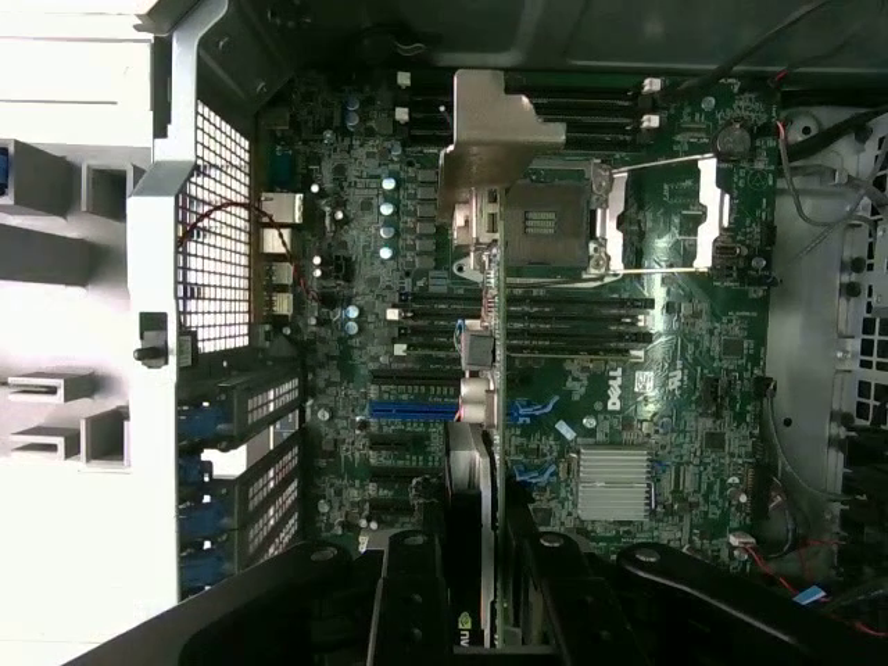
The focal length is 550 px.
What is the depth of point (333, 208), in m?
0.332
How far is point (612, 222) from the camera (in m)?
0.320
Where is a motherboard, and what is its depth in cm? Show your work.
Location: (633, 235)
Endpoints: (265, 305), (766, 325)
Size in pixels = √((766 - 265)² + (325 - 305)²) = 501 px
Real size ≈ 30.1 cm
Distance = focal length · real size / size in pixels = 550 · 30.1 / 501 = 33.0 cm
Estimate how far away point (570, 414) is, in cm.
33.7
